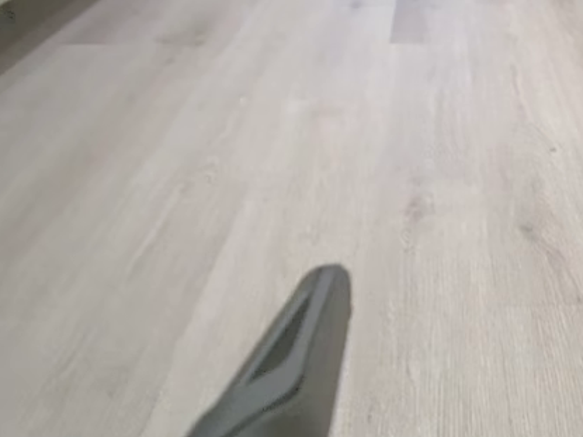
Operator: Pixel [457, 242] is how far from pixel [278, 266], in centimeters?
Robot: 23.4
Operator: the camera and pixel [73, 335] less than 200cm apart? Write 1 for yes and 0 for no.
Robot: 1
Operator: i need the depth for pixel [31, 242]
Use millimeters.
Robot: 1061
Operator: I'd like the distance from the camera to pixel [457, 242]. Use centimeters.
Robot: 91.7
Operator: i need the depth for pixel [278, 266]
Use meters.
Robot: 0.934
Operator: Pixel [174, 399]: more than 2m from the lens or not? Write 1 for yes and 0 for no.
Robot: 0
